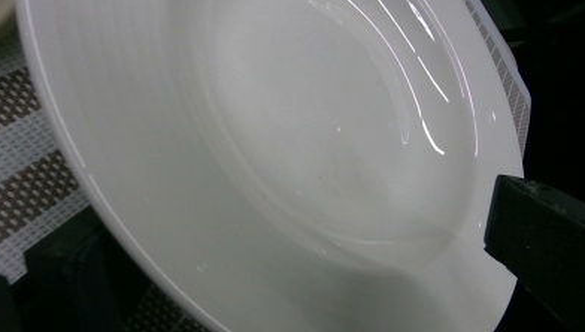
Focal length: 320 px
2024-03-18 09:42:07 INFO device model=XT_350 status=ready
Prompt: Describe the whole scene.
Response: A glossy white plate fills most of the view, resting on a woven mat with light and dark brown bands. Dark, blocky gripper parts show at the lower left and the right edge, and the upper right background is very dark.

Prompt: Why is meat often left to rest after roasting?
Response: Resting lets the juices settle back into the meat, so less is lost when it is carved.

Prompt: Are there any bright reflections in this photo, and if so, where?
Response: Yes, there are bright streaks of reflected light on the shiny surface, mostly towards the upper right.

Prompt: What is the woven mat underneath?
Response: A white plate

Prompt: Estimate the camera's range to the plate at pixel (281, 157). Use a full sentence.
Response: The camera's distance to the plate at pixel (281, 157) comes out to 0.118 metres.

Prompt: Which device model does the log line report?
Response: The log line reports the device model as XT_350.

